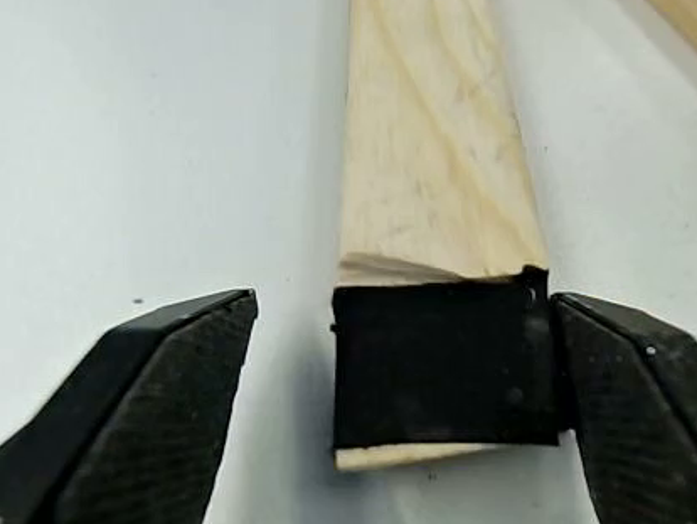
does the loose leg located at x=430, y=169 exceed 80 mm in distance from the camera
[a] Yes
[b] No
a
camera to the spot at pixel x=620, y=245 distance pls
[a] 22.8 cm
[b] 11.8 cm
b
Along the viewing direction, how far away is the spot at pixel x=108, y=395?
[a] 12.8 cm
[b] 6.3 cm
b
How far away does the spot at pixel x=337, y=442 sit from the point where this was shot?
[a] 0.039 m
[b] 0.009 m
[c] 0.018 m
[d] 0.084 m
d
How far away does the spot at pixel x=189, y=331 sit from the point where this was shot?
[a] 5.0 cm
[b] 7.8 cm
b
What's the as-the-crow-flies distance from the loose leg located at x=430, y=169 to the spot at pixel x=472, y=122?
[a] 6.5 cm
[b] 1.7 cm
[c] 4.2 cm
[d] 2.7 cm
b
